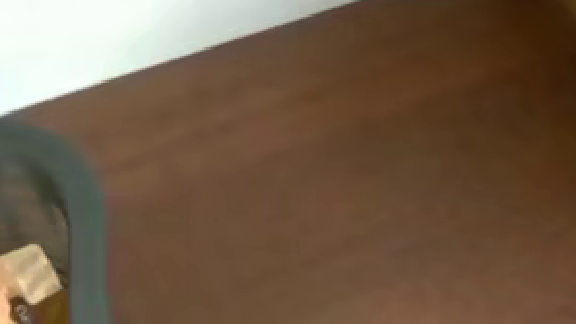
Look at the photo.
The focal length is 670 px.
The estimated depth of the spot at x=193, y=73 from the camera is 28.6 inches.
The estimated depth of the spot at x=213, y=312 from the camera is 23.4 inches.
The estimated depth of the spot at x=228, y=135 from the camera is 27.0 inches.
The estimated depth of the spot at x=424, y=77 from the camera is 28.8 inches.
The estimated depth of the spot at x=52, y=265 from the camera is 17.6 inches.
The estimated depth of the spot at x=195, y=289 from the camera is 23.8 inches.
